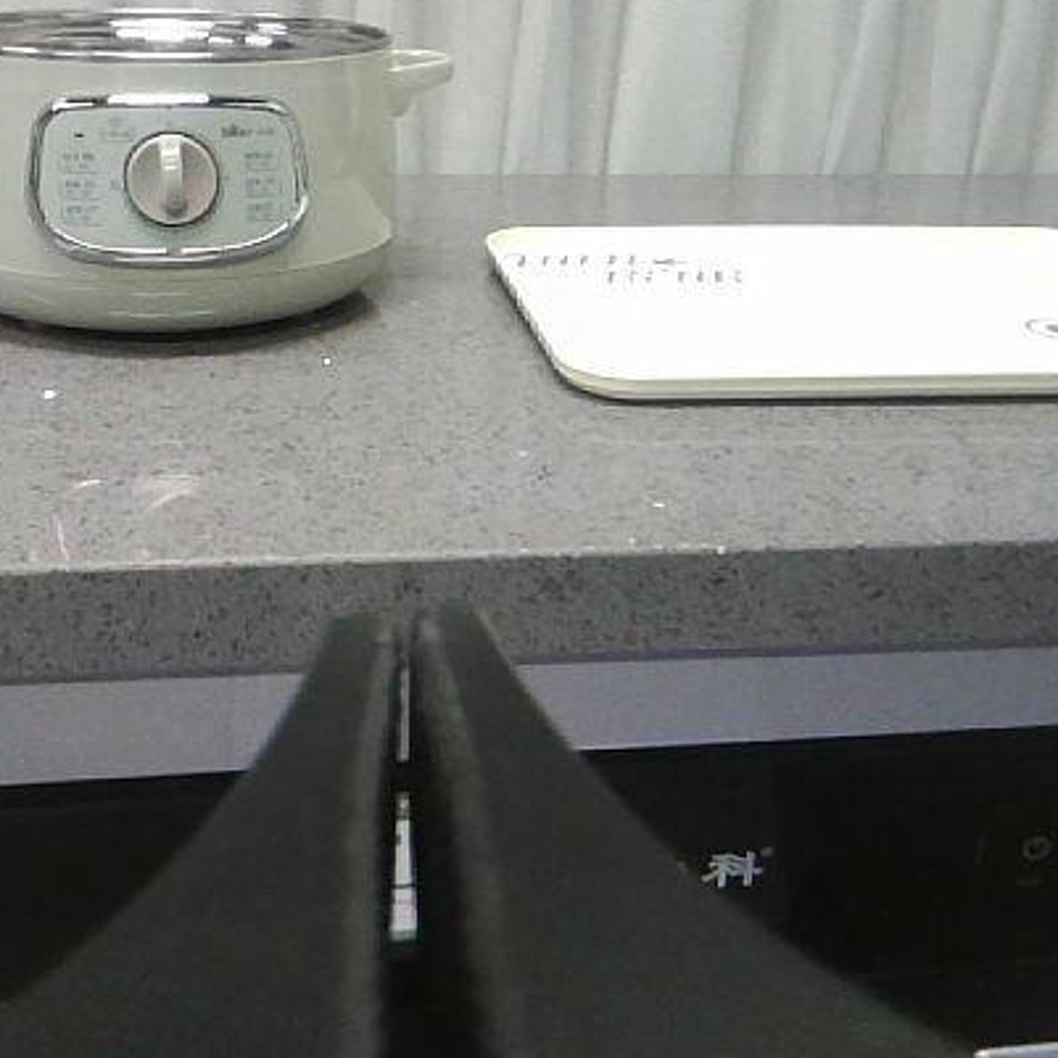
(1) Work out whether the round dial at pixel (170, 167) or the cream-white rectangular tray at pixel (1048, 331) is the more distant one.
Solution: the cream-white rectangular tray
(2) From this photo, how wide is the round dial at pixel (170, 167)?
Solution: 1.5in
